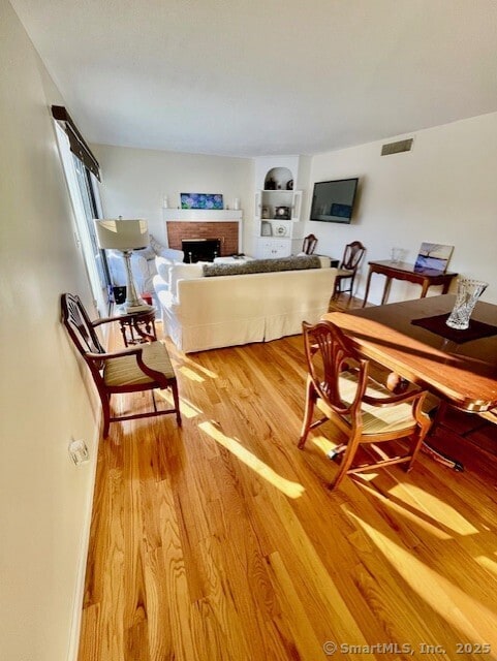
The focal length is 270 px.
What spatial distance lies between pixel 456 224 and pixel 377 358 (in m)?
2.97

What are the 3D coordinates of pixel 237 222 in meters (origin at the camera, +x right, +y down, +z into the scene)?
(-0.27, -2.52, 6.31)

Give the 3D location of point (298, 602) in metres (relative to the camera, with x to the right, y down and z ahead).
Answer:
(0.20, 1.08, 1.07)

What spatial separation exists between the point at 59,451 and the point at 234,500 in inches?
34.2

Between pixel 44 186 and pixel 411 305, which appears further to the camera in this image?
pixel 411 305

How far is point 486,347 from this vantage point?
142cm

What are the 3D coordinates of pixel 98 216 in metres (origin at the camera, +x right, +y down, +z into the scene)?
(-2.52, -1.92, 4.54)

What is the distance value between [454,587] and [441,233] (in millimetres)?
3604

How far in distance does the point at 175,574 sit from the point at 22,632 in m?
0.62

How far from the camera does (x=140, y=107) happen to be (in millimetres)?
2918

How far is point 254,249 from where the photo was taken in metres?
6.57

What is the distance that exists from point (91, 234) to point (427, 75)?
352 centimetres

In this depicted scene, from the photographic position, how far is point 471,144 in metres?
2.98

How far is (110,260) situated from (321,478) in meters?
4.24

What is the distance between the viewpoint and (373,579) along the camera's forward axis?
1139 mm

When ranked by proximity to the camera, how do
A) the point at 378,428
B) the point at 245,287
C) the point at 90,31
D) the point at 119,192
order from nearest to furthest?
1. the point at 378,428
2. the point at 90,31
3. the point at 245,287
4. the point at 119,192

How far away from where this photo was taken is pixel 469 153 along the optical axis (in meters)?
3.01

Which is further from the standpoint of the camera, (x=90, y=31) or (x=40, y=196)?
(x=90, y=31)

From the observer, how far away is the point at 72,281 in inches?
71.7

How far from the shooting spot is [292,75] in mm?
2102

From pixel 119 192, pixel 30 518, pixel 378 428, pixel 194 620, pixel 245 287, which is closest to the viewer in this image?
pixel 30 518

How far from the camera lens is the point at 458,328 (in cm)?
161
